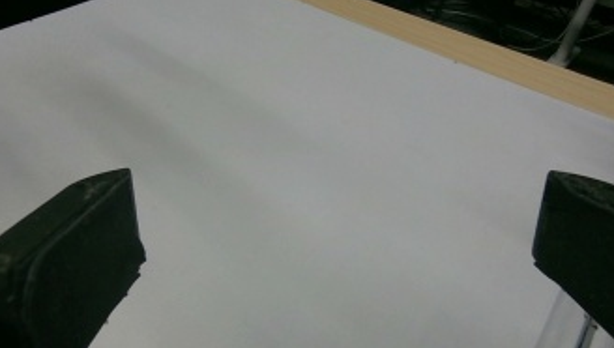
[INFO] depth of the surface at (326,100): 35.0 centimeters
[INFO] true distance the surface at (397,199) to the surface at (233,189): 11.2 centimeters
[INFO] nearer the camera, the surface at (233,189) or the surface at (564,66): The surface at (233,189)
[INFO] est. distance the surface at (564,66) to the surface at (193,229): 167.9 centimeters
[INFO] the surface at (193,229) depth estimate: 25.8 centimeters
[INFO] sensor-to-surface at (397,199) distance: 27.6 centimeters
[INFO] depth at the surface at (339,240): 25.4 centimeters
[INFO] distance from camera to the surface at (115,137): 31.5 centimeters
